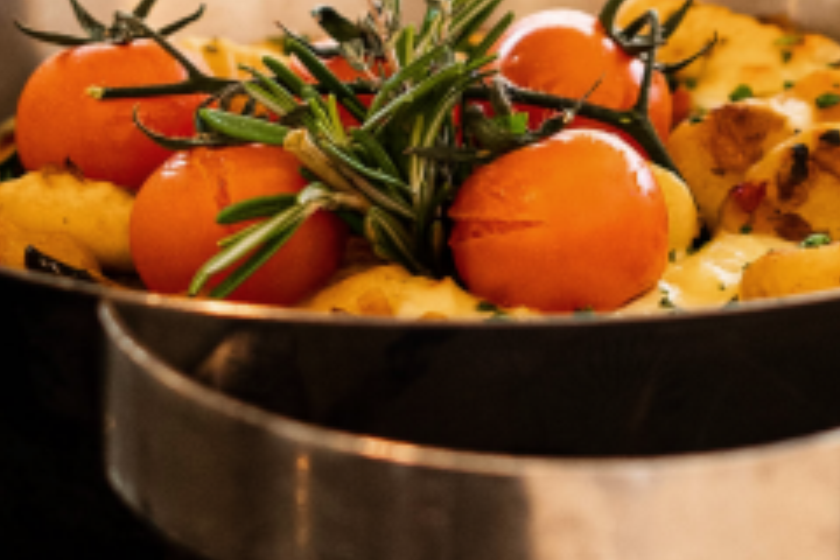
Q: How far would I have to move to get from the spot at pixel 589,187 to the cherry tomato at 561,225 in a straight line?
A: 0.3 in
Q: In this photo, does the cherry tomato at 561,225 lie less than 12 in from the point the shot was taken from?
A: No
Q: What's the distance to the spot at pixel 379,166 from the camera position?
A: 20.8 in
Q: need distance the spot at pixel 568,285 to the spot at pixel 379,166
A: 1.5 in
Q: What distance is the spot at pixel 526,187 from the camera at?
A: 20.0 in
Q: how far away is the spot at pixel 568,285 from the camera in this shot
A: 20.0 in
